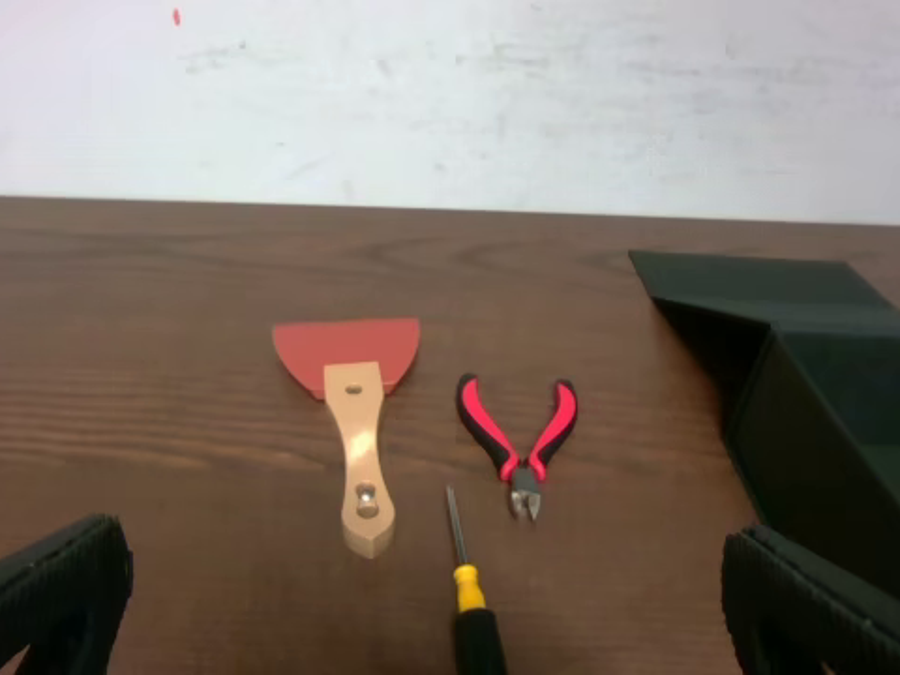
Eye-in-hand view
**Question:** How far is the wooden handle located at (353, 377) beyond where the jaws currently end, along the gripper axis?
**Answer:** ~248 mm

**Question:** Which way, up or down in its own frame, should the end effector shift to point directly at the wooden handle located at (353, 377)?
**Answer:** Down

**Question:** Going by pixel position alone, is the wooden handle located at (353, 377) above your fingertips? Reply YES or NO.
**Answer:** YES

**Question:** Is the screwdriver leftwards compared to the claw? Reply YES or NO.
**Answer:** NO

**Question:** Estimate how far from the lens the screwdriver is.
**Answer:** ~239 mm

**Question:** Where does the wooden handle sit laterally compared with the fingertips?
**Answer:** Left by 46 mm

